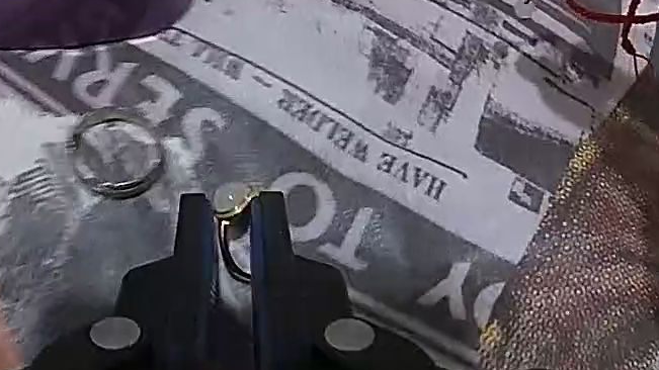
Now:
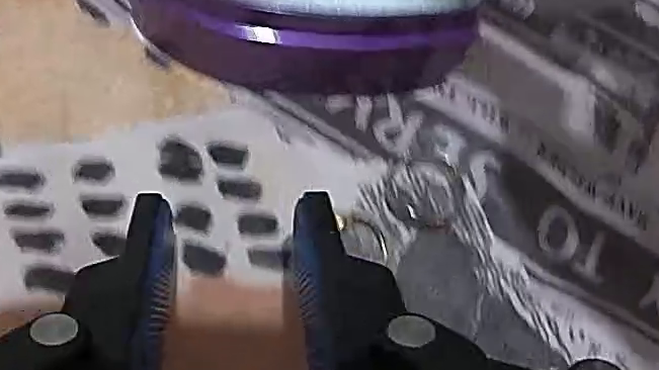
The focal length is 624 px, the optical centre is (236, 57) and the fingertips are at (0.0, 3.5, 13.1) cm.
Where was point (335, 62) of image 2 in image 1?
[33, 8]
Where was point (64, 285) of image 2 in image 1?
out of view
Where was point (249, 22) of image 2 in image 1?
out of view
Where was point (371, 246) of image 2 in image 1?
[41, 210]
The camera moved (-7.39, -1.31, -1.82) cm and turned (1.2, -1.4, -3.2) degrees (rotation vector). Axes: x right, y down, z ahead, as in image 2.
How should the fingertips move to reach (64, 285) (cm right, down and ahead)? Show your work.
Same point in image 1: out of view, so can't triangulate
Depth ≈ 12.3 cm
Right of the camera ≈ -3.7 cm
Down from the camera ≈ 4.9 cm
From the fingertips = (right, down, depth) − fingertips = (-3.7, 4.9, 12.3) − (0.0, 3.5, 13.1) = (-3.7, 1.4, -0.8) cm
Between the fingers? maybe
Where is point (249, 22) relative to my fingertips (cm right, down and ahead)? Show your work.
Same point in image 1: out of view, so can't triangulate
Depth ≈ 15.5 cm
Right of the camera = (x − centre x) × depth ÷ focal length = (249 − 236) × 15.5 ÷ 624 = 0.3 cm
Down from the camera = (y − centre y) × depth ÷ focal length = (22 − 57) × 15.5 ÷ 624 = -0.9 cm
From the fingertips = (right, down, depth) − fingertips = (0.3, -0.9, 15.5) − (0.0, 3.5, 13.1) = (0.3, -4.4, 2.4) cm
Between the fingers? no
